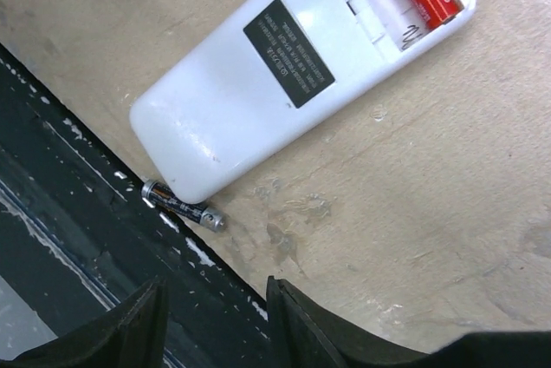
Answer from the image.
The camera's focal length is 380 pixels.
Along the gripper's pointing direction, the red-orange battery at pixel 436,16 lies ahead of the fingertips by 5.0 centimetres.
From the hand's current position, the red-orange battery at pixel 436,16 is to the right.
Looking down the gripper's axis, the fingertips are behind the dark battery at pixel 198,213 by 3.9 centimetres.
